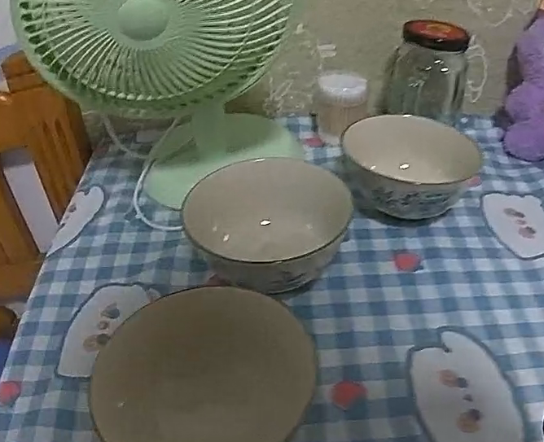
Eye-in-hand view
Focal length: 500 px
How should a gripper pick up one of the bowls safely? Grip the rim gently
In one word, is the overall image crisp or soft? Soft
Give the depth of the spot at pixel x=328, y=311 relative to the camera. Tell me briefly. Roughly 14.8 inches from the viewpoint.
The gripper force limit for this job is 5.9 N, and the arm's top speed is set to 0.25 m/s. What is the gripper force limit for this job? The gripper force limit is 5.9 N.
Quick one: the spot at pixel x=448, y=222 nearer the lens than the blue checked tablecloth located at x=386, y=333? no
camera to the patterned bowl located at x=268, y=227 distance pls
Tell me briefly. Roughly 16.2 inches from the viewpoint.
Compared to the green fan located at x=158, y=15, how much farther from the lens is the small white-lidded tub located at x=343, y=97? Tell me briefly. 8.1 inches more distance.
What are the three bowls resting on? A checked tablecloth
